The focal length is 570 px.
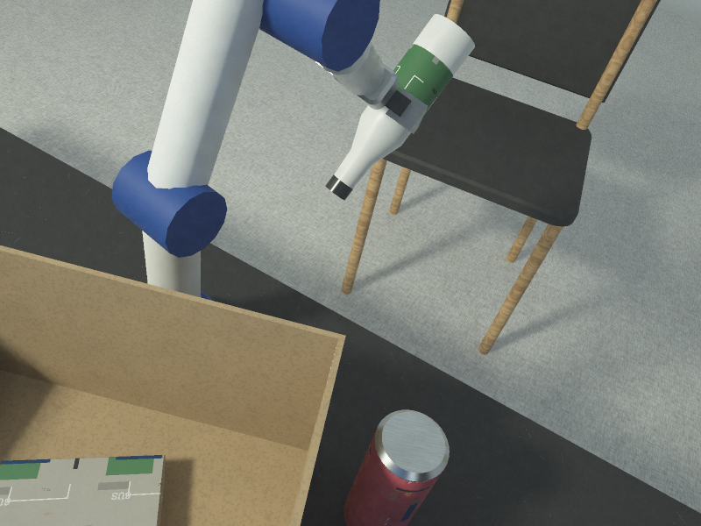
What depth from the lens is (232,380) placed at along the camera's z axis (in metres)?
0.45

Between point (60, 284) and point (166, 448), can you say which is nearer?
point (60, 284)

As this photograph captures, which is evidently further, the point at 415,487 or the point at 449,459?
the point at 449,459

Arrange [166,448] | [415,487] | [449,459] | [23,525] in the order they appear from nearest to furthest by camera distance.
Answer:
[415,487], [23,525], [166,448], [449,459]

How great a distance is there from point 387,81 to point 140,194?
0.24m

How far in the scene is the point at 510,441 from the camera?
0.56 m

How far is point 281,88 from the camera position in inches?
85.00

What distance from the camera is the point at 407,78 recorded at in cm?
63.7

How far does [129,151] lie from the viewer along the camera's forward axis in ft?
5.67

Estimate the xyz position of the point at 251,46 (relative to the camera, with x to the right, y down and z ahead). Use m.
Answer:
(-0.069, -0.151, 0.396)

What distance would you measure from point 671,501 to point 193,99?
0.56 metres

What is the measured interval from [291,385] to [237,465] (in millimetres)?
104

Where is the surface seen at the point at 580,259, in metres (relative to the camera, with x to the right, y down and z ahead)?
(0.711, -0.009, 1.753)

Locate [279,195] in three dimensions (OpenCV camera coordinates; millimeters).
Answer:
(-213, -202, 1709)

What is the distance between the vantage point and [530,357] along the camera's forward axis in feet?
4.72

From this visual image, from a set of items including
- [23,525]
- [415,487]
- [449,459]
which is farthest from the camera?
[449,459]

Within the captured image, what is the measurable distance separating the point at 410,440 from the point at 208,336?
164 millimetres

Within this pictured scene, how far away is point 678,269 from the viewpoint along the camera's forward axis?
1.81 m

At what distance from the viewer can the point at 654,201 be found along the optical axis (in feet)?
6.80

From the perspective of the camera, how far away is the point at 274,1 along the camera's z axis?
0.37 m

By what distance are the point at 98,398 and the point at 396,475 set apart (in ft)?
0.95

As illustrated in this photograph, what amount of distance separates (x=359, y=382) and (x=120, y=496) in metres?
0.24

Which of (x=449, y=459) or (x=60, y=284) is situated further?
(x=449, y=459)
